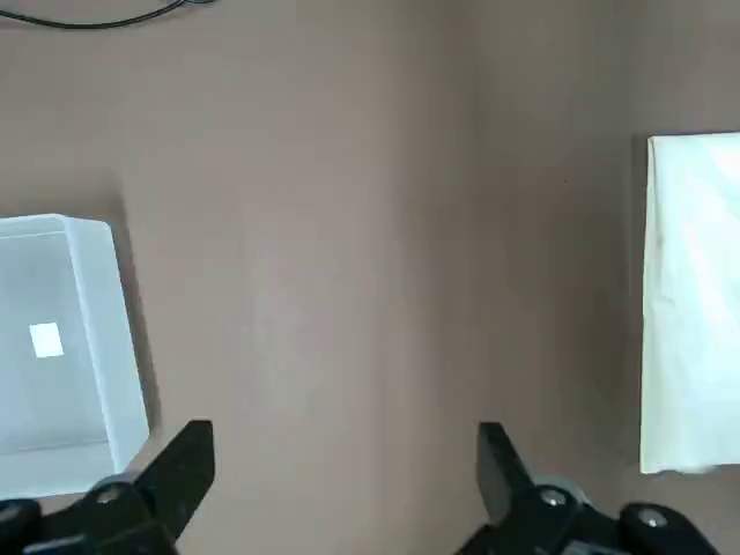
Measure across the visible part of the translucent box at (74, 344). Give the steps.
True size ~ 31.6 cm
Edges: (74, 219), (74, 491)
Apparent size = 491 - 219 = 272 px
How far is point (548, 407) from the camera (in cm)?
62.8
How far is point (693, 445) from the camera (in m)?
0.636
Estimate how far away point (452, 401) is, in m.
0.623
